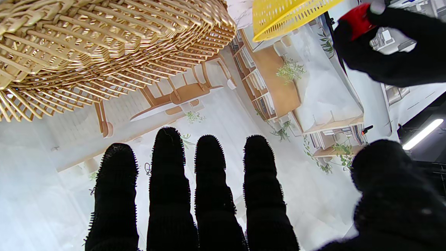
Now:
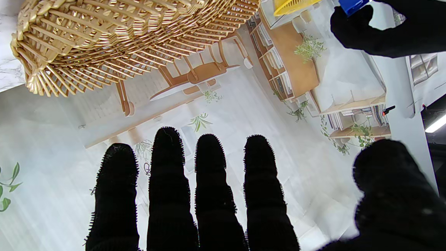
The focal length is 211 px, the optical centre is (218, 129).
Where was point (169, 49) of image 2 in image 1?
[147, 72]
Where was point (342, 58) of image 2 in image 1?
[321, 80]
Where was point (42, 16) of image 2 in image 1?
out of view
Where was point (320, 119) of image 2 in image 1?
[303, 139]
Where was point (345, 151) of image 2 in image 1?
[328, 170]
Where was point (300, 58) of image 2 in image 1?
[282, 80]
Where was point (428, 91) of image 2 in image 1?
[403, 111]
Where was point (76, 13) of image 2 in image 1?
[35, 38]
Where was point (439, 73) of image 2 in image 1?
[411, 94]
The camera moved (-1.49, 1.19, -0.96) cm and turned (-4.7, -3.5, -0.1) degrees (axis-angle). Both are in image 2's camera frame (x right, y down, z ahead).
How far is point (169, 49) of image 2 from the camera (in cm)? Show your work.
In image 1: (147, 72)
Lens distortion: small
Without the rotation = (147, 72) rotated by (4.7, 3.5, 0.1) degrees = (160, 54)
Disparity in x = 160 − 169 = -9 px, too small to triangulate
Depth by eye ≈ 38.7 cm
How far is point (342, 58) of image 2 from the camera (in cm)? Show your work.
In image 1: (321, 80)
Lens distortion: small
Without the rotation = (321, 80) rotated by (4.7, 3.5, 0.1) degrees = (340, 60)
Disparity in x = 340 − 342 = -2 px, too small to triangulate
Depth by eye ≈ 108.3 cm
